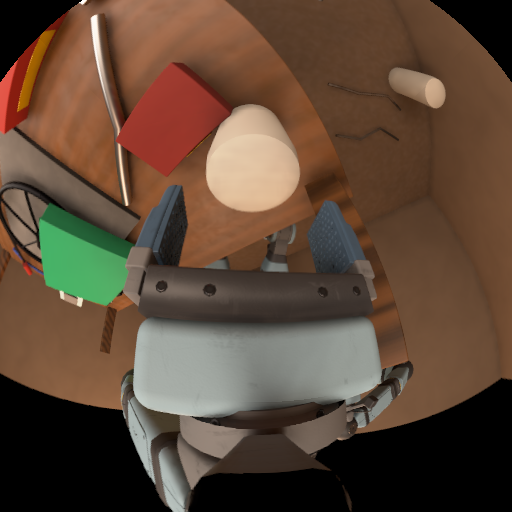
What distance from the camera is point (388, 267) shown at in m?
1.279

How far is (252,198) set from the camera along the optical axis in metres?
0.163

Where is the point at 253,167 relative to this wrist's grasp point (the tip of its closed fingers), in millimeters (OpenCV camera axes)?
(0, -39, 9)

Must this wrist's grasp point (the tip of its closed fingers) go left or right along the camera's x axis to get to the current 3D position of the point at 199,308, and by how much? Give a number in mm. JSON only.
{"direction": "left", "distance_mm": 17}

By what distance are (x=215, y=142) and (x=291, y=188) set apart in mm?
80

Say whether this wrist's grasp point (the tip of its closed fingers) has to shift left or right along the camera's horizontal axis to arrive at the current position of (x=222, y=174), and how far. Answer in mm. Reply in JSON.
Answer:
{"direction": "left", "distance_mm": 25}

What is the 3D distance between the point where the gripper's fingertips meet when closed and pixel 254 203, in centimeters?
4.4

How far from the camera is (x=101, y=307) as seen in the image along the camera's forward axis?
61.17 inches

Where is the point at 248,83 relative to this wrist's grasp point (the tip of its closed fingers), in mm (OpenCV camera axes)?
(-8, -188, 37)

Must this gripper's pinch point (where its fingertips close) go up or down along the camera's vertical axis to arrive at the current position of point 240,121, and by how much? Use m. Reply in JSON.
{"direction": "up", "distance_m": 0.091}

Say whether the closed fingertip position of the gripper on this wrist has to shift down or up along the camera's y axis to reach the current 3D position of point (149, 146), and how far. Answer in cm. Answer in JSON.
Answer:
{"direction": "up", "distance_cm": 11.2}

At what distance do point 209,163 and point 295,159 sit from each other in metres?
0.072

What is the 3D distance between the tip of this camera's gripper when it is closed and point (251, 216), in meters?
0.250

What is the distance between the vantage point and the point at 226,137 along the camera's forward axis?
12.8 cm

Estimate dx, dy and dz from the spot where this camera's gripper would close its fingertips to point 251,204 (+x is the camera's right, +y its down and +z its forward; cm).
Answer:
(-0.2, -1.7, 4.2)

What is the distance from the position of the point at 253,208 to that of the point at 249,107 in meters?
0.135

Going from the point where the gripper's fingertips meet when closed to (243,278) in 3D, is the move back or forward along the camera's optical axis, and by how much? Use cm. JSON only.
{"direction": "back", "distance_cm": 6.0}

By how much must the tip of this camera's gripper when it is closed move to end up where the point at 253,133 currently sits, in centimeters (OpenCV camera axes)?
(0.0, -6.2, -0.6)

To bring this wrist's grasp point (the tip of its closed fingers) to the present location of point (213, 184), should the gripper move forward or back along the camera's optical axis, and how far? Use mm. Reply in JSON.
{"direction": "forward", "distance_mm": 25}

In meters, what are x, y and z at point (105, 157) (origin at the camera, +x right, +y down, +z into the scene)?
(-0.262, -0.172, 0.217)
